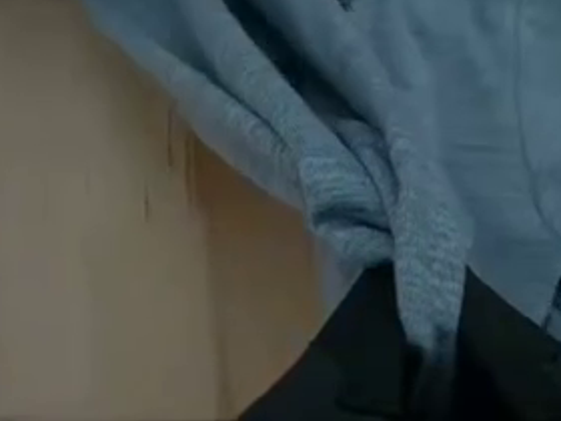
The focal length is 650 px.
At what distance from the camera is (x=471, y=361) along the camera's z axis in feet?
0.252

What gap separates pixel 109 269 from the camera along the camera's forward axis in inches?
10.31

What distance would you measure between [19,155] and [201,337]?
105mm

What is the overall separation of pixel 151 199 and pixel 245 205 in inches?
1.47

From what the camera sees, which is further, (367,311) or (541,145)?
(541,145)

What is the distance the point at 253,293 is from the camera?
25.9cm

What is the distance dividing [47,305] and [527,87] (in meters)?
0.210

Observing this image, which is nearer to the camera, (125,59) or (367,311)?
(367,311)

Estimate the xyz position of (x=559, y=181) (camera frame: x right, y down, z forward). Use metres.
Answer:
(0.114, -0.012, 0.251)

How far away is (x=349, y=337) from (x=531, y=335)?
2.2cm

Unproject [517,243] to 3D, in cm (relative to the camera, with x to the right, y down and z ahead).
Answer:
(9.3, 1.3, 24.5)

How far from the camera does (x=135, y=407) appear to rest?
0.810 ft

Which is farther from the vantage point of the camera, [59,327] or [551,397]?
[59,327]

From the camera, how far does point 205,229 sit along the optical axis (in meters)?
0.266

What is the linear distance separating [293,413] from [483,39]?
0.245 m

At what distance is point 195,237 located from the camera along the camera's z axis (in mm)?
266

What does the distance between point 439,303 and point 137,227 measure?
193 millimetres

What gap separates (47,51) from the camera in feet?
0.949

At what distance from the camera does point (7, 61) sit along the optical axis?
28.8 cm

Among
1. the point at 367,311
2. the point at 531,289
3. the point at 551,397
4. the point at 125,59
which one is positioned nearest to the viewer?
the point at 551,397

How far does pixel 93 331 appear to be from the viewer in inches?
10.05

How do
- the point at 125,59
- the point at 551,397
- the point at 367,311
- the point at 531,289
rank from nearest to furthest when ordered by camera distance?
1. the point at 551,397
2. the point at 367,311
3. the point at 531,289
4. the point at 125,59

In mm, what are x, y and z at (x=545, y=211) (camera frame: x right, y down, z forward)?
(106, 0, 248)
